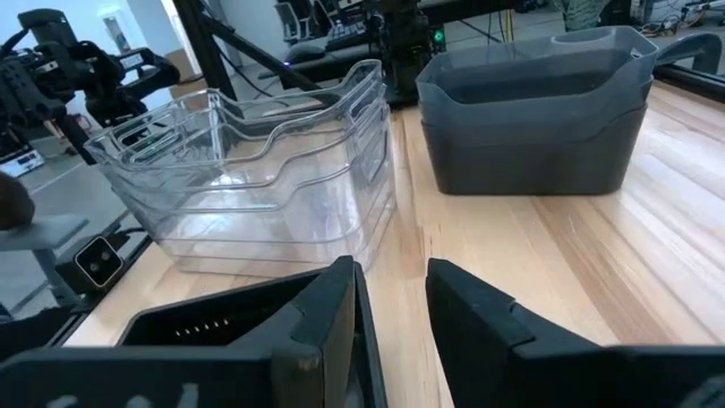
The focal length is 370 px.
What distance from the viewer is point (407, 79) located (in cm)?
68.9

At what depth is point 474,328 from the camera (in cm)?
7.0

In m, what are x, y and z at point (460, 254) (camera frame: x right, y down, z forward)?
(0.086, 0.041, 0.320)

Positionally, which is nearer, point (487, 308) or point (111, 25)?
point (487, 308)

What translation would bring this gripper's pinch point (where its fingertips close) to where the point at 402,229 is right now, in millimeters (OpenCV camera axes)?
(31, 4, 259)

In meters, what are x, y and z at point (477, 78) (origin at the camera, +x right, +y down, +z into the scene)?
(0.144, -0.159, 0.455)

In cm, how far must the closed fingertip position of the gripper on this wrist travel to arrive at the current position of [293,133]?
16.9

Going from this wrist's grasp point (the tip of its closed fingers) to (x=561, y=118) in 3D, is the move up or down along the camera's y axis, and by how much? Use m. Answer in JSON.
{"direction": "up", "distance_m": 0.095}

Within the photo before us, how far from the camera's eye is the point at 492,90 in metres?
0.453

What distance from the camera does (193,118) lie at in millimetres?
454

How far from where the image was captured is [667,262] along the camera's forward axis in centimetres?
26.8

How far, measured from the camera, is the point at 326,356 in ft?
0.200

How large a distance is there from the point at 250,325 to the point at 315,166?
0.118 metres

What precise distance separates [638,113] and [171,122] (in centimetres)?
46.9

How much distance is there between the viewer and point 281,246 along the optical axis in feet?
1.021

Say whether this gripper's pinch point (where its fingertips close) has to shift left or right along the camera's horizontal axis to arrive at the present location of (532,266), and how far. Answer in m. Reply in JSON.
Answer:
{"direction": "right", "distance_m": 0.126}

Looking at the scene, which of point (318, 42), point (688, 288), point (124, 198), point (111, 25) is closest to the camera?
point (688, 288)

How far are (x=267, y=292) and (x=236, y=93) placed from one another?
63.6 cm

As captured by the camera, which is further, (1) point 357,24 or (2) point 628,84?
(1) point 357,24

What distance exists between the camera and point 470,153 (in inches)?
14.29

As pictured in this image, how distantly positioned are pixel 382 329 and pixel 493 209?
17.6 centimetres

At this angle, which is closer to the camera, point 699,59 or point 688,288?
point 688,288

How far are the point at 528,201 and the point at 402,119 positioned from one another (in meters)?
0.328

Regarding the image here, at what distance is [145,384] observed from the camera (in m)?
0.036

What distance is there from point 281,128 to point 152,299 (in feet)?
0.752

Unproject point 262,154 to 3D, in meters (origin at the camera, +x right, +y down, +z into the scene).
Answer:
(-0.069, -0.036, 0.257)

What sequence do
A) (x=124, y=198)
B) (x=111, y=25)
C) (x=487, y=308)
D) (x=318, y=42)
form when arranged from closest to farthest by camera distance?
(x=487, y=308)
(x=124, y=198)
(x=318, y=42)
(x=111, y=25)
